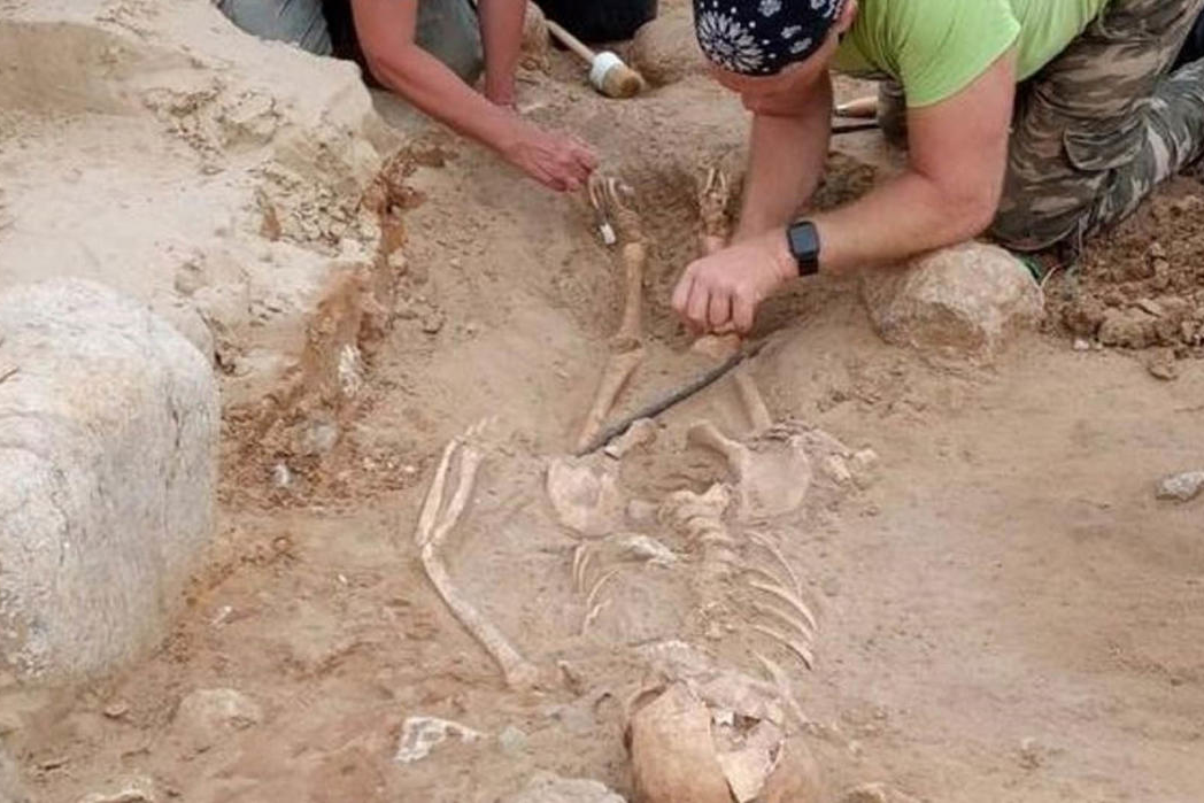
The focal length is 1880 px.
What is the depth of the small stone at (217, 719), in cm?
263.7
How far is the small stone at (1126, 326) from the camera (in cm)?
386.7
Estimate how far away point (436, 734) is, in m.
2.580
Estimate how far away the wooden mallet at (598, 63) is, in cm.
513.7
